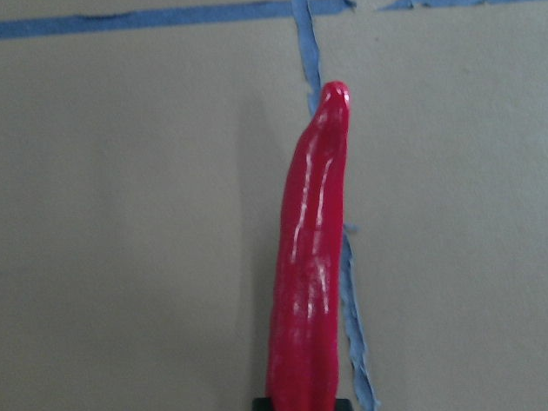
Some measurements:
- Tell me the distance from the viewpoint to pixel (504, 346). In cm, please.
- 18.0 cm.
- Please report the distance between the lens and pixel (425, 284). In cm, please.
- 18.3 cm.
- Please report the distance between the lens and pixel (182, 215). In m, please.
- 0.184 m.
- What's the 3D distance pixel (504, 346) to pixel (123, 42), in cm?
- 22.8 cm.
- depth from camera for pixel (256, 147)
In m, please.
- 0.192 m.
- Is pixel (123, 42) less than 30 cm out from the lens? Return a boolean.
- True
